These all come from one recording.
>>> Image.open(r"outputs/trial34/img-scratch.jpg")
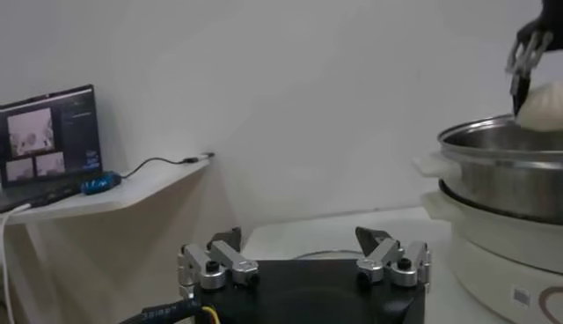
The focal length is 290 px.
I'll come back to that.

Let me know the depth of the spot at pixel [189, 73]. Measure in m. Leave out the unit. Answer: 0.758
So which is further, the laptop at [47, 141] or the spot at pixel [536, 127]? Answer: laptop at [47, 141]
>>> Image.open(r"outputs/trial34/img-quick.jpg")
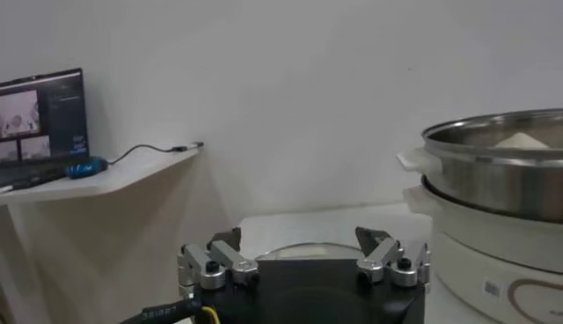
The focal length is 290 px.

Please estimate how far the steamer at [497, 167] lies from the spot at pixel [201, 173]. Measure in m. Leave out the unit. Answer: 0.679
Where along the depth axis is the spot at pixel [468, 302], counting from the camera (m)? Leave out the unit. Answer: 0.364
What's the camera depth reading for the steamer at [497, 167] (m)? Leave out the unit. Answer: 0.295
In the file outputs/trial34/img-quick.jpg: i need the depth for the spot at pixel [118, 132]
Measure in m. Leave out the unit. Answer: 0.819
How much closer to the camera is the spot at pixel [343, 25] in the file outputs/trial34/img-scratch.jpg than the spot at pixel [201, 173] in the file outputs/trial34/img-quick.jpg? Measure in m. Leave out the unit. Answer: 0.132
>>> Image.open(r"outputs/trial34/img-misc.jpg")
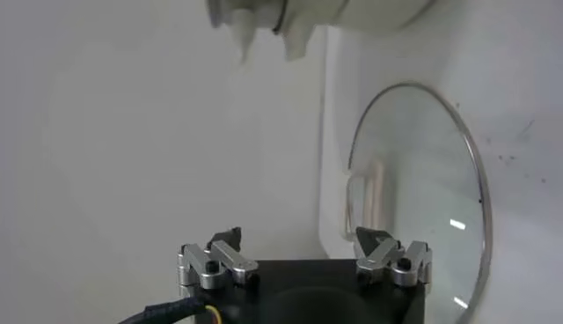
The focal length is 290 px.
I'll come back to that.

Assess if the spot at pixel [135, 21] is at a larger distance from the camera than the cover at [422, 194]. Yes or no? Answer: yes
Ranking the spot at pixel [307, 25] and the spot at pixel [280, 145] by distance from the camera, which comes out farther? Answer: spot at pixel [280, 145]
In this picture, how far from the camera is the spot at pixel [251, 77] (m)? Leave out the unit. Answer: 0.623
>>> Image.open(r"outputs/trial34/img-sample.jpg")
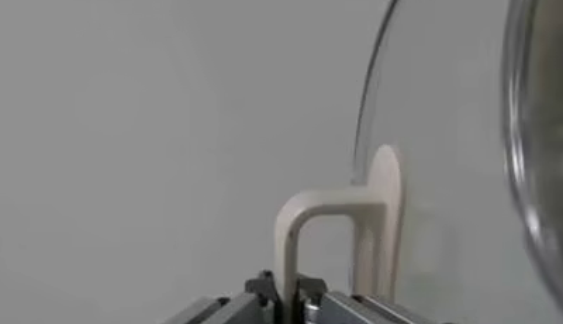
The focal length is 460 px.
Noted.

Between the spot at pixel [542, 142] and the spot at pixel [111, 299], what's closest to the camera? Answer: spot at pixel [542, 142]
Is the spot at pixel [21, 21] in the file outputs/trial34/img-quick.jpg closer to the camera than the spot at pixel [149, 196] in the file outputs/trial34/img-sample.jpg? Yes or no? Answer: no
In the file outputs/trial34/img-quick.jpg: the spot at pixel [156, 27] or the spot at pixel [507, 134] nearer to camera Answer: spot at pixel [507, 134]
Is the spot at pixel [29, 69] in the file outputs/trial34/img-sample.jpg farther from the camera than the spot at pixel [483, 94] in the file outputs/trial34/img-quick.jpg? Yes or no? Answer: no
